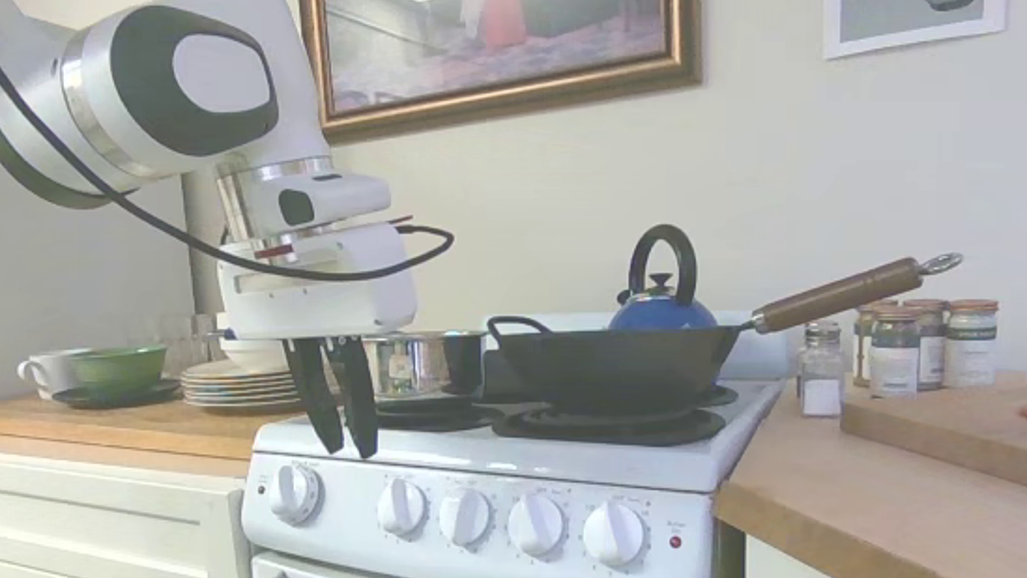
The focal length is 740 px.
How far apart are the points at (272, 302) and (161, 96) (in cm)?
18.7
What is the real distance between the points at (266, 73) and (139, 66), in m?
0.08
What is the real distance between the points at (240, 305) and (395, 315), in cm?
17.1
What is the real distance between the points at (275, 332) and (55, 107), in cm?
21.0
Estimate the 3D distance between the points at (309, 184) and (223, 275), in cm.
14.4
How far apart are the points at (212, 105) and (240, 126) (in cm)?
2.2
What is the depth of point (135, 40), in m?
0.41
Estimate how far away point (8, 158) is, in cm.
47.0
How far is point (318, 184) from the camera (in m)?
0.50
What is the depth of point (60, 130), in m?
0.44
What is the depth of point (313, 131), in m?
0.53
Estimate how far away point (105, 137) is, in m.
0.43
